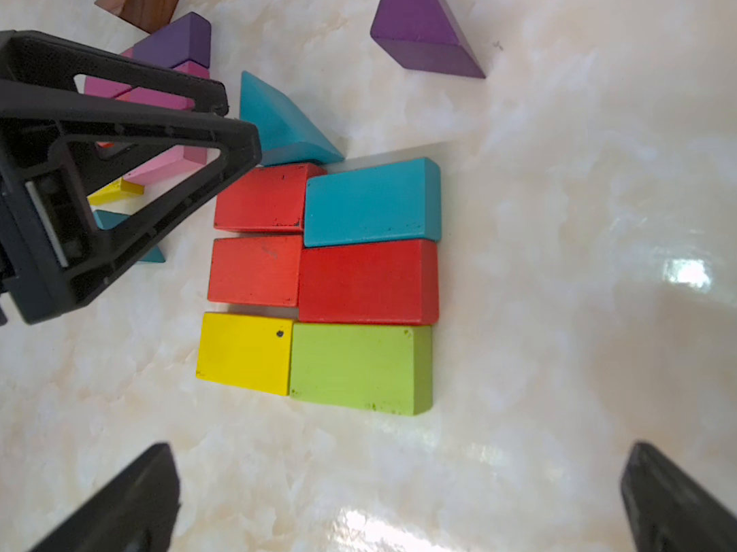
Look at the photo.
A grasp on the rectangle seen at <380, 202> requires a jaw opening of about 29 mm.
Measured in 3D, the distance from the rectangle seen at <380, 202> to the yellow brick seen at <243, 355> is 95 mm.
